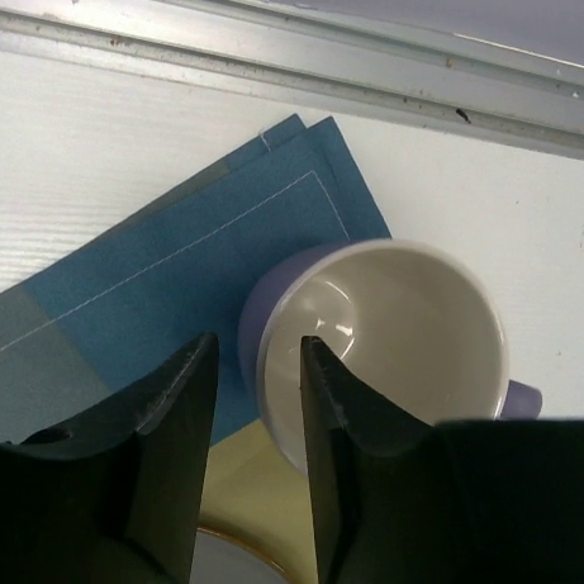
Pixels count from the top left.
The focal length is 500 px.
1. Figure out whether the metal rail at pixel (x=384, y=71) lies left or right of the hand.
Right, no doubt.
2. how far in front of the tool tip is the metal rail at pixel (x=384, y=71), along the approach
Something like 16.5 centimeters.
